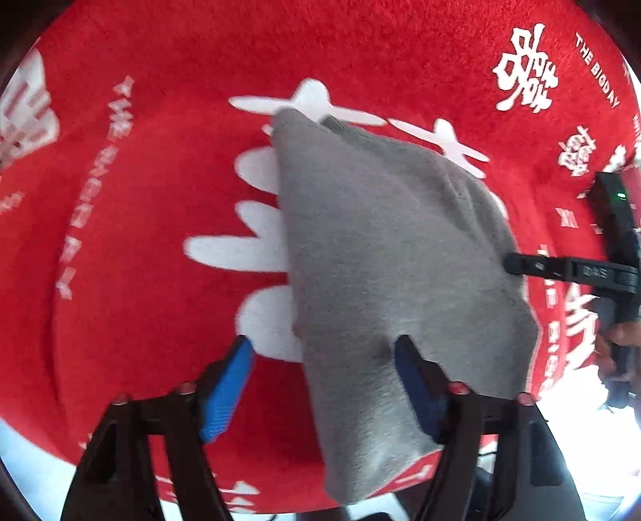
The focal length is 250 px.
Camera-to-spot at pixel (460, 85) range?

around 21.4 centimeters

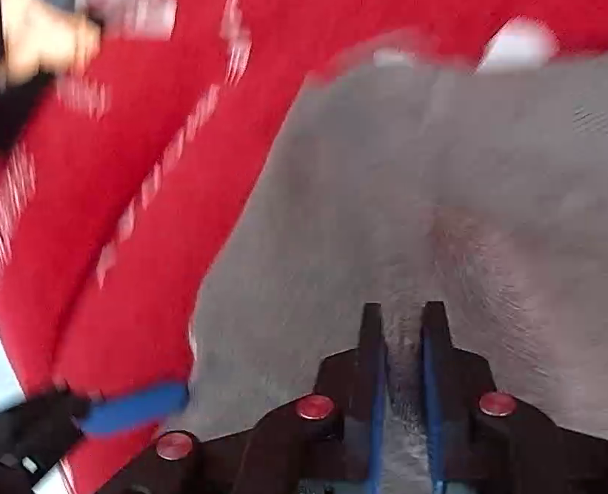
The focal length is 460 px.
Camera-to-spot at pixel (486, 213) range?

around 17.1 centimeters

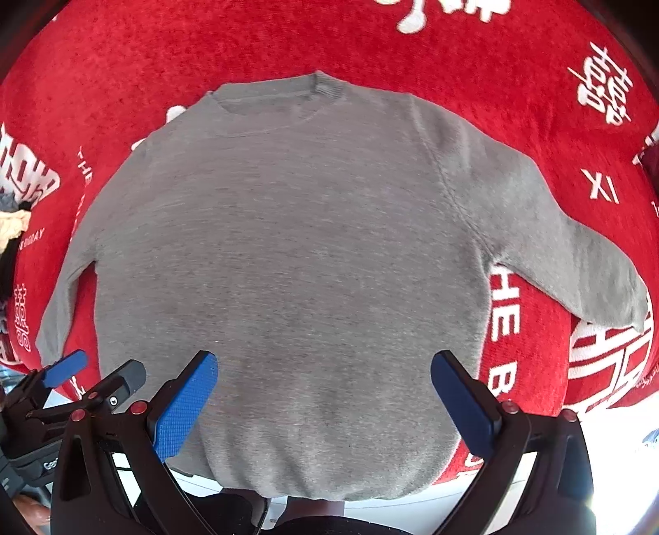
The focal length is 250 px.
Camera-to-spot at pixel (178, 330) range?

around 19.3 centimeters

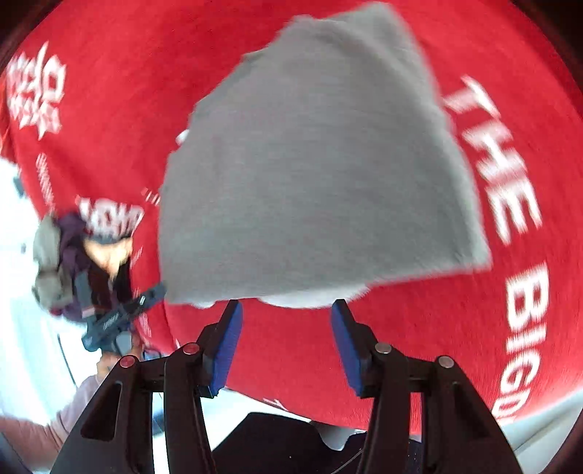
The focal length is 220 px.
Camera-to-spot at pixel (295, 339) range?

around 18.5 centimeters

